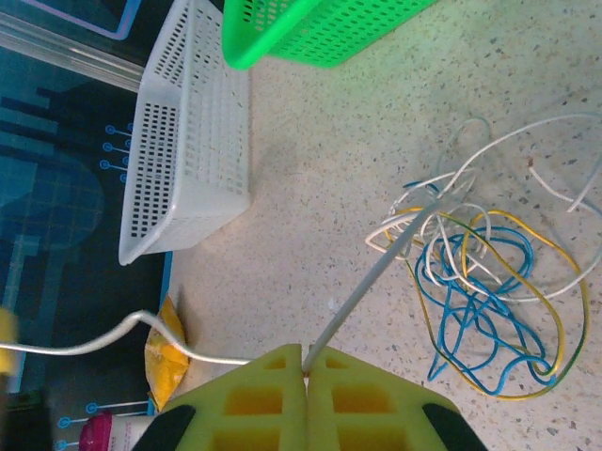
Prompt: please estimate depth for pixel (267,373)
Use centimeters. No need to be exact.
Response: 8 cm

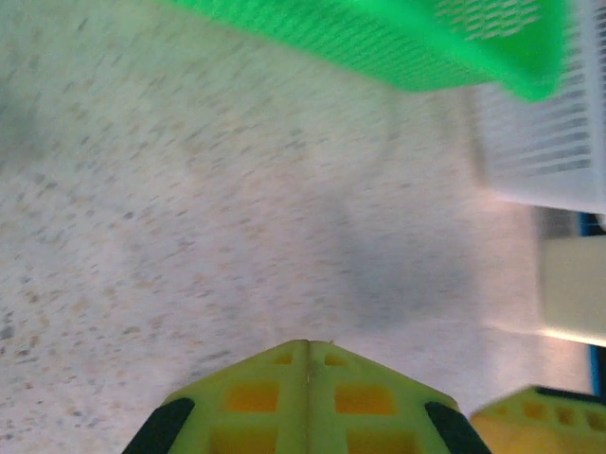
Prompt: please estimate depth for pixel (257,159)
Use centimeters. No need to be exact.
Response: 21 cm

